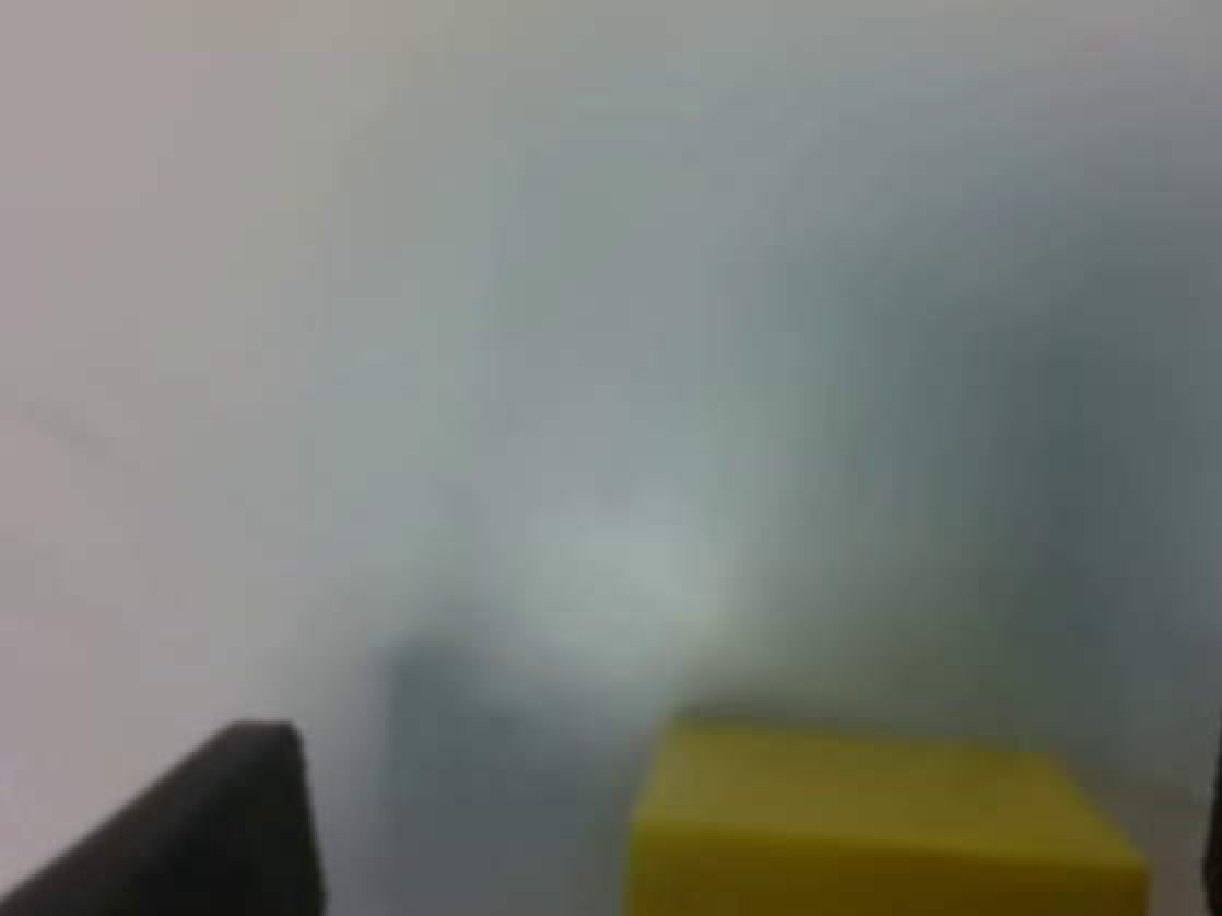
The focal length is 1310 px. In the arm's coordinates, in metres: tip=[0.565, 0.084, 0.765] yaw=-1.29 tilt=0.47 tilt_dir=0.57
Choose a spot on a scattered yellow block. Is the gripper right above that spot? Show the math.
Scattered yellow block: at (884, 855)
Going straight down, the gripper lands at: (745, 783)
Error right in the picture ≈ 0.012 m
Error up in the picture ≈ -0.003 m
Picture right, in the arm's axes = (cos(yaw), sin(yaw)) = (cos(-1.29), sin(-1.29)) = (0.277, -0.961)
Picture up, in the arm's axes = (-sin(yaw), cos(yaw)) = (0.961, 0.277)
Move = error right × picture right + error up × picture up = 0.012 × (0.277, -0.961) + (-0.003) × (0.961, 0.277) = (0.000, -0.012) m
Target = tip + move = (0.565, 0.084) + (0.000, -0.012) = (0.565, 0.072) m
Length of the move = √(0.000² + (-0.012)²) = 0.012 m
Lined up (within 0.02 m)? 0.012 < 0.02, so yes
